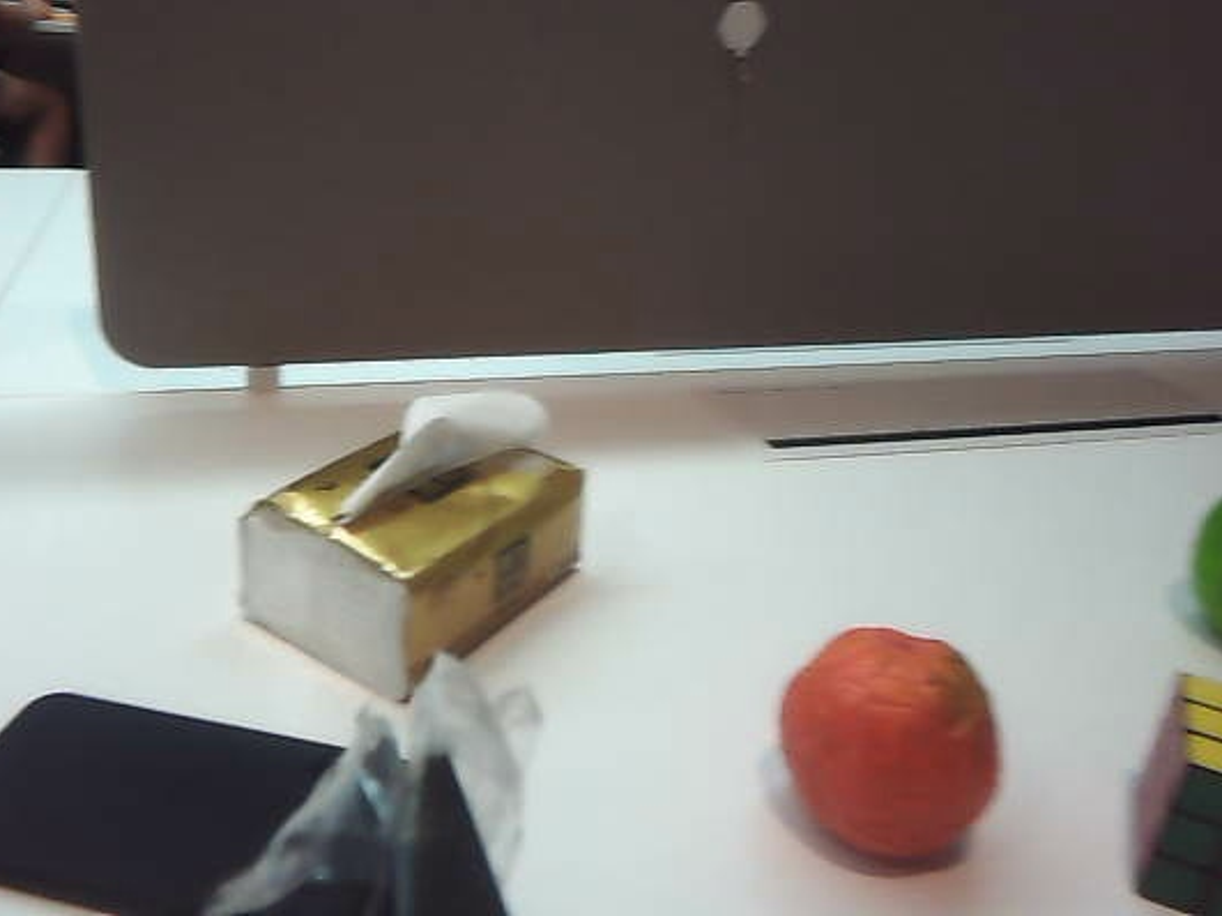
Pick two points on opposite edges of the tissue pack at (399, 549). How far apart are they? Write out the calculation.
Real span ≈ 14.6 cm
Opposite edges: (279, 637), (534, 451)
Span in the image = √((534 − 279)² + (637 − 451)²) = 316 px
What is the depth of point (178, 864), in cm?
33.8
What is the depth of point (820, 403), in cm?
75.4
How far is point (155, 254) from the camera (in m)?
0.66
